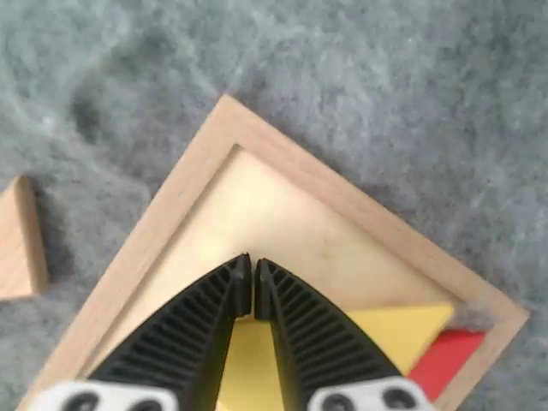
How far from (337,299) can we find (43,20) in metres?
0.118

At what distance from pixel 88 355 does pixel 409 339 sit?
0.328 feet

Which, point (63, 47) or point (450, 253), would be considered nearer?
point (63, 47)

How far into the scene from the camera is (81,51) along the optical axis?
0.107 metres

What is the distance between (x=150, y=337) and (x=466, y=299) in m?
0.099

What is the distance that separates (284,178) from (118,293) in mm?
60

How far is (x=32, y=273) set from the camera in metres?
0.113

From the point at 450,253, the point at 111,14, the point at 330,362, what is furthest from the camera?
the point at 450,253

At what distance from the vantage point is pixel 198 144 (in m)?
0.109

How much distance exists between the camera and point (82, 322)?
0.385 feet

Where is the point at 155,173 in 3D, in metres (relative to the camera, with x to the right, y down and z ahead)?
(-0.034, -0.008, 0.116)

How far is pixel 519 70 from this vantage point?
120 millimetres

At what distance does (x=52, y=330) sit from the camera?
0.403ft

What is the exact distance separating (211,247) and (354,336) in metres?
0.051

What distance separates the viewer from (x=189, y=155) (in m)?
0.109

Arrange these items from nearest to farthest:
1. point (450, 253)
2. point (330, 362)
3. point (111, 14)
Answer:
point (330, 362)
point (111, 14)
point (450, 253)

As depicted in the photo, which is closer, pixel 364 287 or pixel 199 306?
pixel 199 306

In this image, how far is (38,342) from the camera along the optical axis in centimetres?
12.3

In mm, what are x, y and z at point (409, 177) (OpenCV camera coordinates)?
(44, -7, 123)

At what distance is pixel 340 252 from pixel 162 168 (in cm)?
6.1

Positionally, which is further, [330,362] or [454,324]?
[454,324]

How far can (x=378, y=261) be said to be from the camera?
0.124m

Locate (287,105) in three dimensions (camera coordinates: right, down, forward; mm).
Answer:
(5, -28, 116)
